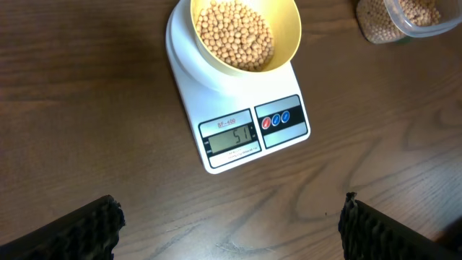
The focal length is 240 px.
Query: Teleop check: in the wrist view, should I jog up or down to line up with the bowl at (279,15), and how far?
[a] 2.9 inches down
[b] 2.9 inches up
Result: b
Query: Operator check: the button at (286,115) left or right of TCP?
[a] right
[b] left
Result: a
Query: hmm, the bowl... left of my hand or right?
[a] right
[b] left
Result: a
Query: How far does the arm still need to advance before the fingertips are even with the button at (286,115)?
[a] 2.6 inches
[b] 8.3 inches
[c] 4.7 inches
[d] 1.5 inches
Result: b
Query: My fingers vs the scale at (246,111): how far apart, left to right? Use inches.
Result: 0.6 inches to the right
Query: What distance along the pointing axis separates the jaws from the bowl?
[a] 4.4 inches
[b] 9.1 inches
[c] 1.0 inches
[d] 2.1 inches
Result: b
